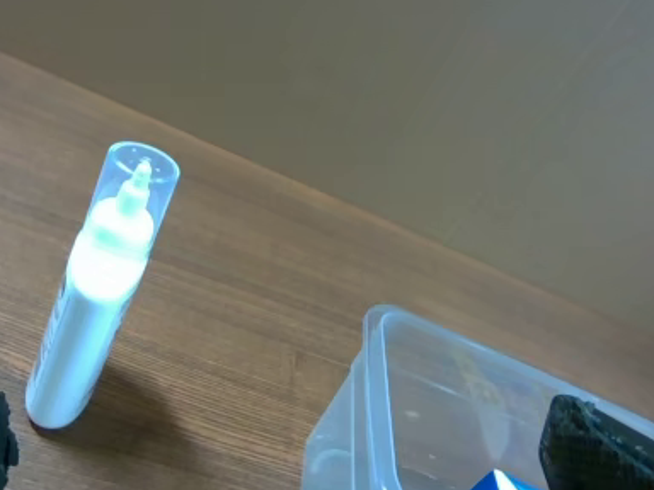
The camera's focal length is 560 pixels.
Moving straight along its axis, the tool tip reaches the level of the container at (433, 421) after 16.2 centimeters.
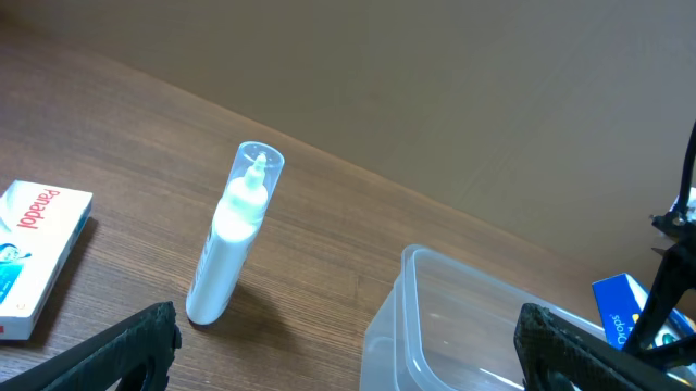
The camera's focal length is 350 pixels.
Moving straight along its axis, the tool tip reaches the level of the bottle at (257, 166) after 13.6 centimeters.
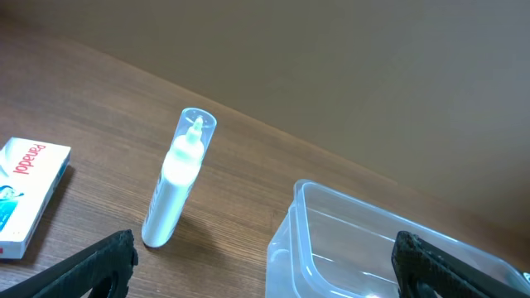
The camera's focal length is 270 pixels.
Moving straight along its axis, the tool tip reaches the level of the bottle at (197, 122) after 13.8 centimeters.
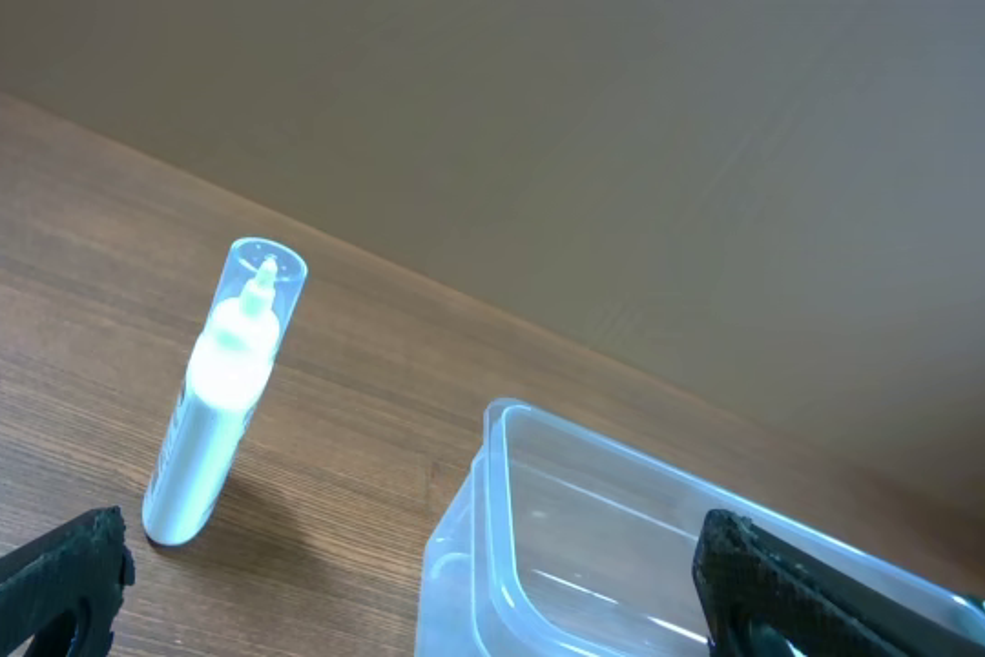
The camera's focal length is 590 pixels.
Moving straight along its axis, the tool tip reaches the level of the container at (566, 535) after 16.2 centimeters.
